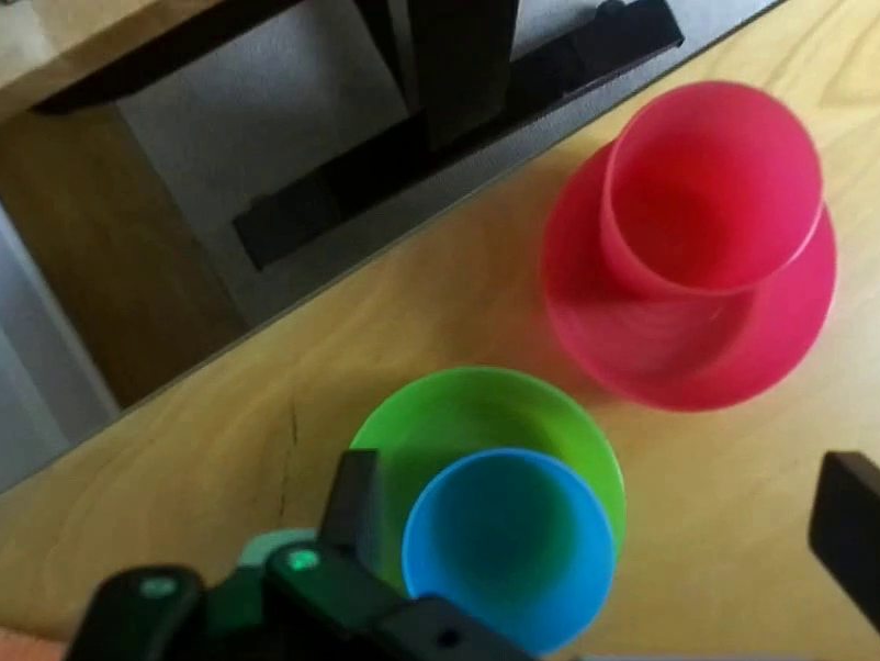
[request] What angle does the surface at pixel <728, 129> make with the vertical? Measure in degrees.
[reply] 24
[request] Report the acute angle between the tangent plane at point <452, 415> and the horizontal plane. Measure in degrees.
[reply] 28
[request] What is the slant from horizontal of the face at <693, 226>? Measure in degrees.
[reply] 6
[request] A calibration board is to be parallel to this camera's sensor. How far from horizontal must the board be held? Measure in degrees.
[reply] 5
